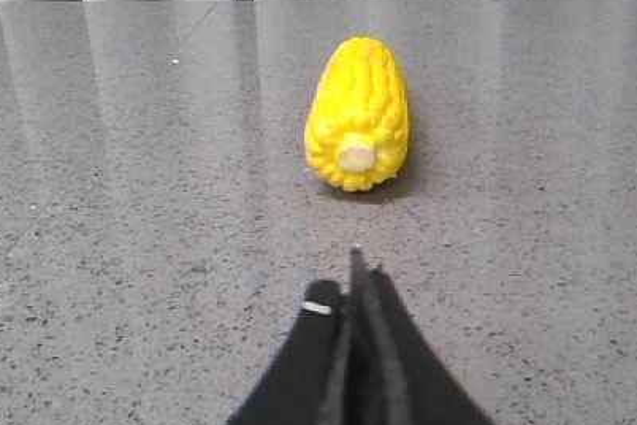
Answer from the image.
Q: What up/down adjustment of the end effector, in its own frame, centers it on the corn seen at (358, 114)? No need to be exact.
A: It's 5 cm down in the gripper's frame.
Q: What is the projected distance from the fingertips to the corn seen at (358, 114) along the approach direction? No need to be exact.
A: Around 24 cm forward.
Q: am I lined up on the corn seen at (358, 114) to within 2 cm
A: No
